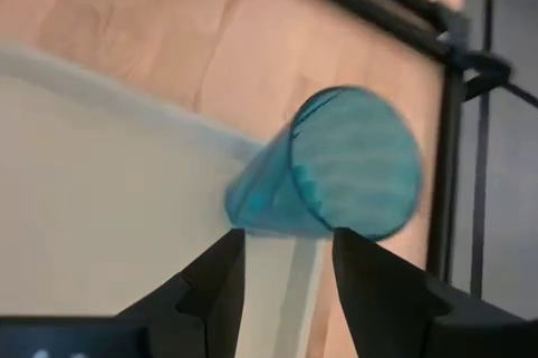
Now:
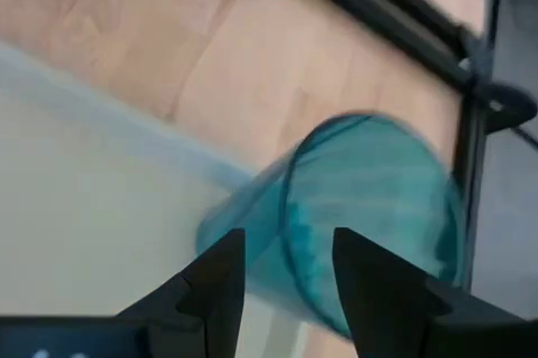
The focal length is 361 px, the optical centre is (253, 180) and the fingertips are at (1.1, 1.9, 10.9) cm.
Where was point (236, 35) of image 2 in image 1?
[241, 33]
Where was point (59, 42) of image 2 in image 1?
[103, 55]
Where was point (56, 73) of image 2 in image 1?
[103, 79]
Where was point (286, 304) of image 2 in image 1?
[305, 230]
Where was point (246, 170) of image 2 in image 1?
[258, 144]
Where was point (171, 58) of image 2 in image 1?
[190, 58]
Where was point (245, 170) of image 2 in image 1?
[257, 144]
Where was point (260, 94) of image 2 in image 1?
[265, 81]
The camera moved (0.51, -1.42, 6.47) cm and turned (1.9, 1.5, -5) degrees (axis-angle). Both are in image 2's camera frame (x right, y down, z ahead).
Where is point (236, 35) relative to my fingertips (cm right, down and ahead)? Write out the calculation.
In image 1: (241, 33)
Lens distortion: small
Without the rotation = (241, 33) rotated by (-1.9, -1.5, 5) degrees = (244, 46)
Parallax in y = 46 − 35 = 11 px
Pixels from centre = 46 − 180 = -134 px
Depth = (focal length × move down − pixels from centre × move ahead) / parallax = (361 × (-1.42) − (-134) × 6.47) / 11 = (-512.62 − (-866.98)) / 11 = 354.36 / 11 = 32.2 cm
Right of the camera = (x − centre x) × depth / focal length = (236 − 253) × 32.2 / 361 = -1.5 cm
Down from the camera = (y − centre y) × depth / focal length = (35 − 180) × 32.2 / 361 = -12.9 cm
Offset = (right, down, depth) − fingertips = (-1.5, -12.9, 32.2) − (1.1, 1.9, 10.9) = (-2.6, -14.8, 21.3) cm
Would the fingertips close on that exact spot? no
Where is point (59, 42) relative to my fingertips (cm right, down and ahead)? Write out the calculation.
In image 1: (103, 55)
Lens distortion: small
Without the rotation = (103, 55) rotated by (-1.9, -1.5, 5) degrees = (105, 54)
Parallax in x = 105 − 59 = 46 px
Pixels from centre = 105 − 253 = -148 px
Depth = (focal length × move right − pixels from centre × move ahead) / parallax = (361 × 0.51 − (-148) × 6.47) / 46 = (184.11 − (-957.56)) / 46 = 1141.67 / 46 = 24.8 cm
Right of the camera = (x − centre x) × depth / focal length = (59 − 253) × 24.8 / 361 = -13.3 cm
Down from the camera = (y − centre y) × depth / focal length = (42 − 180) × 24.8 / 361 = -9.5 cm
Offset = (right, down, depth) − fingertips = (-13.3, -9.5, 24.8) − (1.1, 1.9, 10.9) = (-14.4, -11.4, 13.9) cm
Would the fingertips close on that exact spot? no
